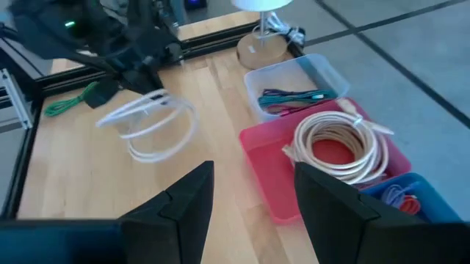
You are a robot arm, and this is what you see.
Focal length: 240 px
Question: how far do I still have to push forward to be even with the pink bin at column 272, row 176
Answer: Roughly 317mm ahead of the tips.

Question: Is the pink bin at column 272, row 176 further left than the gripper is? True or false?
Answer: false

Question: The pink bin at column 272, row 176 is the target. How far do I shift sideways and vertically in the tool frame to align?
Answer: You'd move 66mm to the right and 197mm down.

